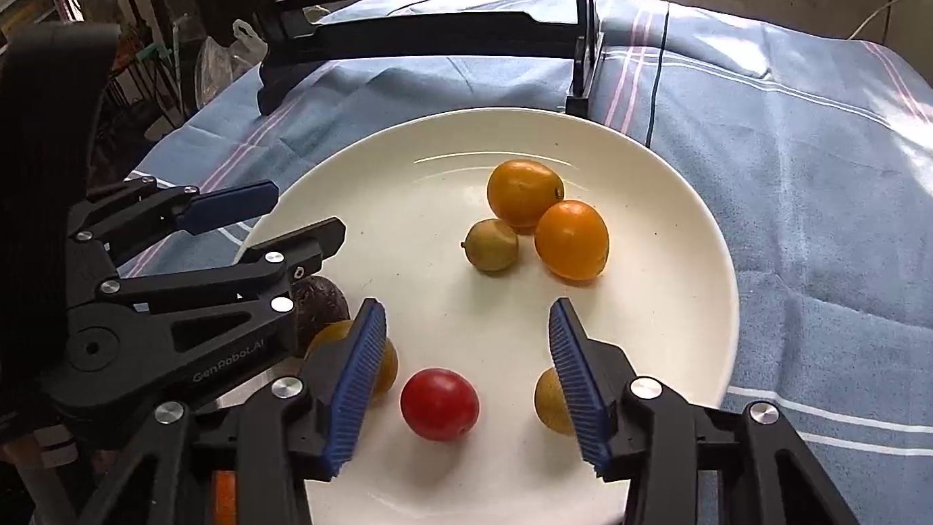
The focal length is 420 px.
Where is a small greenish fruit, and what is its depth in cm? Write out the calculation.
Pixel: (491, 245)
Opposite edges: (472, 227), (512, 267)
Apparent size = sqrt((512 - 472)^2 + (267 - 227)^2) = 57 px
Actual size ≈ 2.9 cm
Distance = focal length * actual size / apparent size = 420 * 2.9 / 57 = 21.4 cm
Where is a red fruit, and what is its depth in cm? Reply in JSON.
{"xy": [438, 405], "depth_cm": 14.1}
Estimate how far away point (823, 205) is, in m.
0.203
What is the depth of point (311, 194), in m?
0.250
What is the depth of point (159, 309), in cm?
10.1
